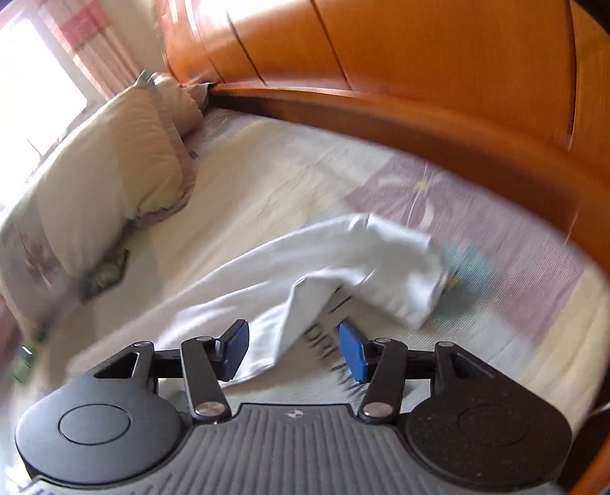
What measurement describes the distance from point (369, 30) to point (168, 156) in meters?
0.411

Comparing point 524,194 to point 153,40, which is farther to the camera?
point 153,40

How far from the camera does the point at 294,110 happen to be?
1.406 ft

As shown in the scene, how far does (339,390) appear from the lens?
0.171m

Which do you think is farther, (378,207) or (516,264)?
(378,207)

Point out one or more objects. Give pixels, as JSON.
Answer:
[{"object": "shirt", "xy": [290, 305]}]

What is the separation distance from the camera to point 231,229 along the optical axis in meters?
0.337

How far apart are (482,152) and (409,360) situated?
0.621 feet

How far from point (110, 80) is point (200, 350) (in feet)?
7.823

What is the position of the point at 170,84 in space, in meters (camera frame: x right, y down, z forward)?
(-0.334, -0.470, 0.594)

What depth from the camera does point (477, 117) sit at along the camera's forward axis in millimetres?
163

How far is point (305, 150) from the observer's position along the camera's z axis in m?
0.368

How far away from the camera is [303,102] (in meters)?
0.378

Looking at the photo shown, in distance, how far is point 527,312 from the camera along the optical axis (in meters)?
0.138

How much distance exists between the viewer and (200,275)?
1.038 ft

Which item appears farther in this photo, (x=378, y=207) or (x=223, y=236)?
(x=223, y=236)

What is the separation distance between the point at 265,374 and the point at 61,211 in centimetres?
52.5

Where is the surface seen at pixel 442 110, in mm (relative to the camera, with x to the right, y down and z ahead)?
(122, -125, 189)
